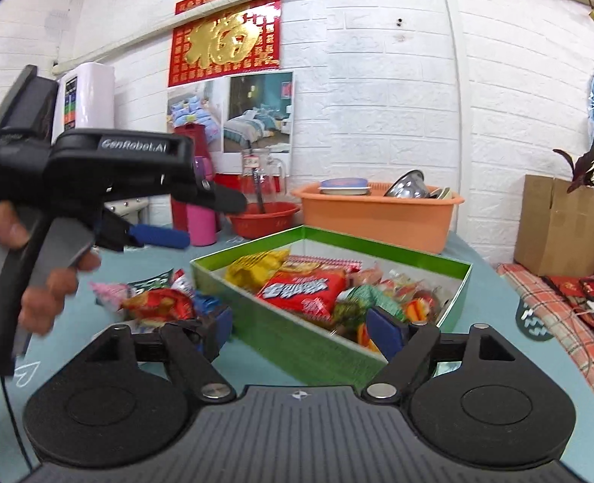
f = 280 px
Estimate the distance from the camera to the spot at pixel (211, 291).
298 millimetres.

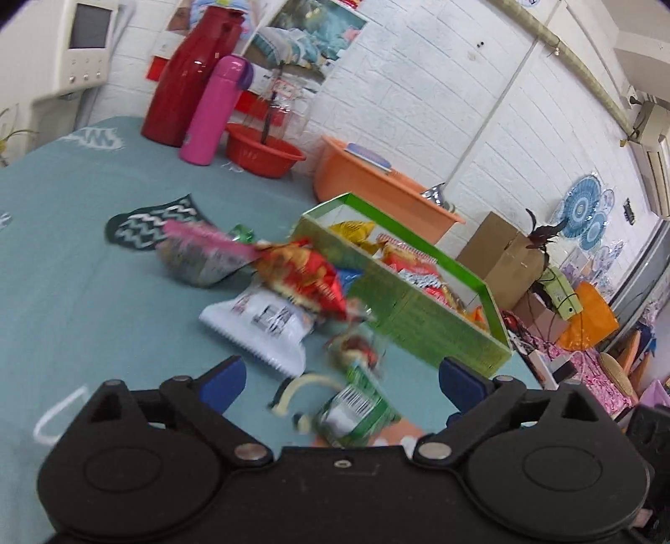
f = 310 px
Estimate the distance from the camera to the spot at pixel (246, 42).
473 millimetres.

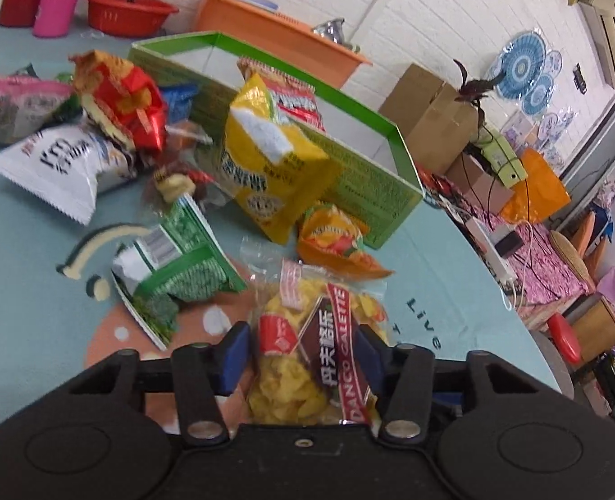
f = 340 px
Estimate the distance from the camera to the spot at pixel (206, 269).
147 millimetres.

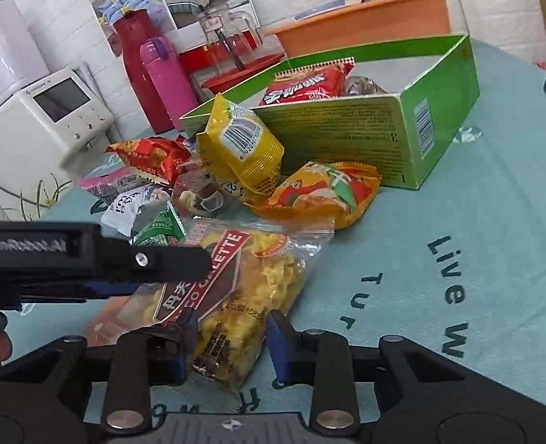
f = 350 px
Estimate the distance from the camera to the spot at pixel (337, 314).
172 millimetres.

